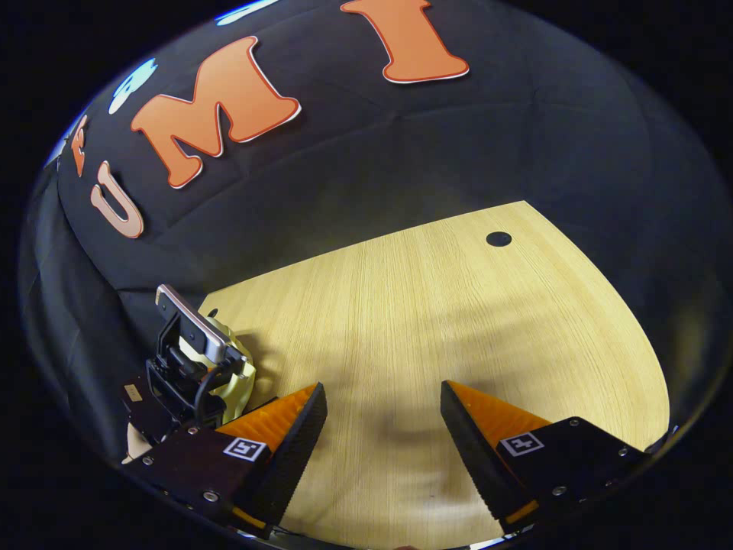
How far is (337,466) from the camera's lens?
0.800 ft

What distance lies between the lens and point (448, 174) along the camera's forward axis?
0.49 m

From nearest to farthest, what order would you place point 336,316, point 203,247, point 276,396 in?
point 276,396 → point 336,316 → point 203,247

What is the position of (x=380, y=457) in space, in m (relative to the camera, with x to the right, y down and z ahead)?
(0.016, 0.275, 0.241)

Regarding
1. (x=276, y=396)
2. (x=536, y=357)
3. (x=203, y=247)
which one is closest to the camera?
(x=536, y=357)

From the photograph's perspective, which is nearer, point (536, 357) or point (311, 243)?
point (536, 357)

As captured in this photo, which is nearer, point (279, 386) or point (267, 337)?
point (279, 386)

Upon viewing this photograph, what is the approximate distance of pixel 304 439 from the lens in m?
0.09

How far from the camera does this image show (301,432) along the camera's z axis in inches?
3.67

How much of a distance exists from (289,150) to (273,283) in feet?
1.38

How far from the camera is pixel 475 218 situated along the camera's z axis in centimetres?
56.0

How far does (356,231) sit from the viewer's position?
2.027 feet

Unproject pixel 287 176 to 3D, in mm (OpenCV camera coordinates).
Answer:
(-168, -237, 462)

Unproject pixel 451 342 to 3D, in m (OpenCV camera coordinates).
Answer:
(0.130, 0.117, 0.348)

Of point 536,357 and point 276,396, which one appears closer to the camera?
point 536,357

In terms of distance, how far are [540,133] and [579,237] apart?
1.192 ft

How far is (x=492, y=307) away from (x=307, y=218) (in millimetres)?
457

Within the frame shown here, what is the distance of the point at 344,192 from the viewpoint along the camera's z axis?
0.52m

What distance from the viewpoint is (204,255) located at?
614 mm

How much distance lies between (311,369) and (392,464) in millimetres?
240

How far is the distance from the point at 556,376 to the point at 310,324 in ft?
1.51

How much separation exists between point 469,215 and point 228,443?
0.66m

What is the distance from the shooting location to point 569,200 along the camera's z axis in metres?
0.48
